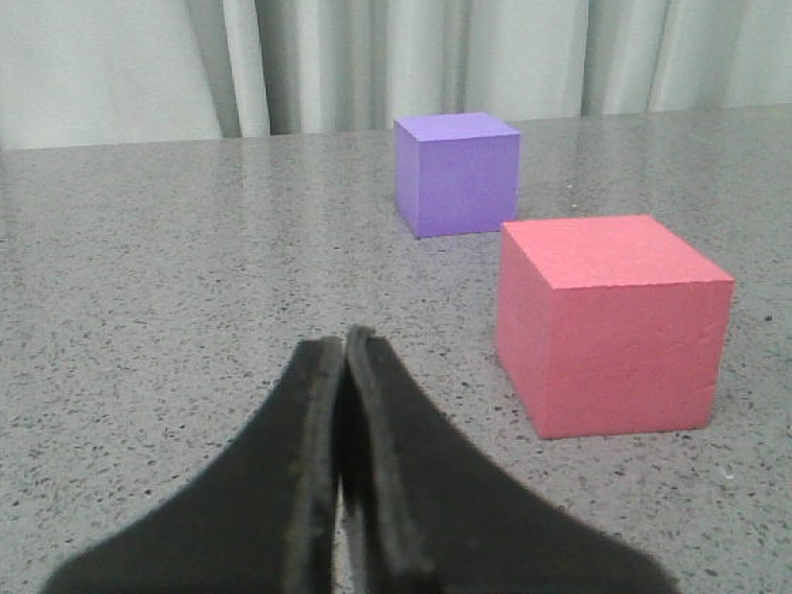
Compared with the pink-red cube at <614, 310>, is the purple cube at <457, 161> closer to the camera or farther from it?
farther
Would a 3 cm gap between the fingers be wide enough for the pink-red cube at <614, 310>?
no
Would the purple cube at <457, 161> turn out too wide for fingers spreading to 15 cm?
no
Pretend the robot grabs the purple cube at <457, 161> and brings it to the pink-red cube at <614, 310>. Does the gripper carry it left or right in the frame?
right
